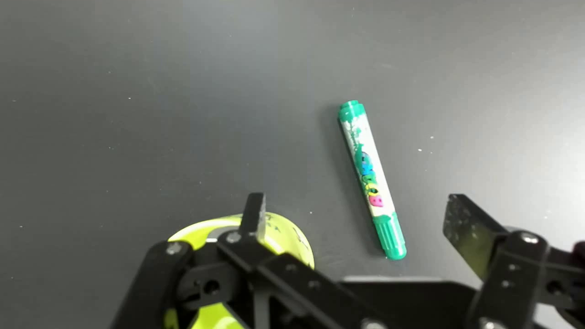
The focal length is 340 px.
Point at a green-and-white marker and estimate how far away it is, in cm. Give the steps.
Position in the image: (369, 169)
Edges: (347, 101), (396, 260)
Size in pixels = √((396 − 347)² + (260 − 101)²) = 166 px
Real size ≈ 12.1 cm
Distance from the camera = focal length × real size / size in pixels = 340 × 12.1 / 166 = 24.8 cm
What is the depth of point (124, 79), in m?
0.29
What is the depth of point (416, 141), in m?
0.26
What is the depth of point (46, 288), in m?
0.28
